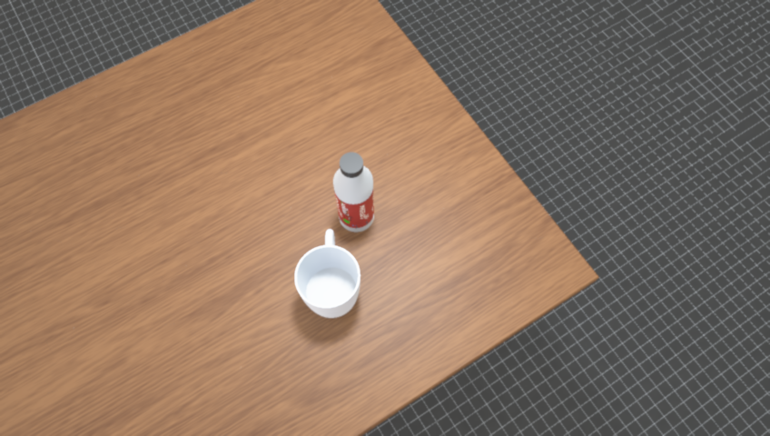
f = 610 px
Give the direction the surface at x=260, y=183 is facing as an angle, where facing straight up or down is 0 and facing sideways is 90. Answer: 0°
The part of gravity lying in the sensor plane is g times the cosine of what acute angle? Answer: 67°
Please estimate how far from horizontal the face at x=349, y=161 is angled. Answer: 0°
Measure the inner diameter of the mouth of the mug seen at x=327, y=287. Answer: 8 centimeters
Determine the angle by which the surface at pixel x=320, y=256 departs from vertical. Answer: 3°
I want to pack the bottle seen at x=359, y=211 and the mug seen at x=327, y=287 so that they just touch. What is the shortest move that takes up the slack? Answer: 3 centimeters
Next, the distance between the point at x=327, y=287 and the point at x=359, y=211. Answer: 12 centimeters
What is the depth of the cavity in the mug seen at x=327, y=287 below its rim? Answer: 7 centimeters
